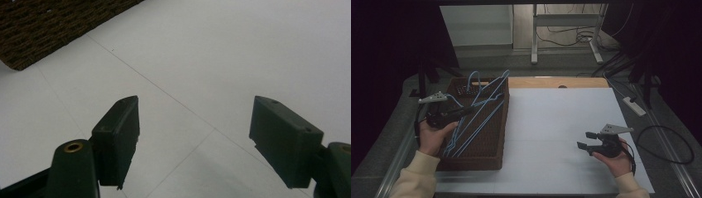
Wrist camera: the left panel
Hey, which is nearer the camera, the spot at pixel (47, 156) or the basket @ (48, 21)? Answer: I'd say the spot at pixel (47, 156).
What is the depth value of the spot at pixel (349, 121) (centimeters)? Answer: Around 15.3 centimeters.
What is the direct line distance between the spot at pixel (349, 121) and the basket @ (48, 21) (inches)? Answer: roughly 15.0 inches
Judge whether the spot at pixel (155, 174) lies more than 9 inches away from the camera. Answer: No.
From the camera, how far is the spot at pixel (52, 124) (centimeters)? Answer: Looks like 21.3 centimeters.
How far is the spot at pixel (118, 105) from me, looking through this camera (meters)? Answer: 0.090 meters from the camera.
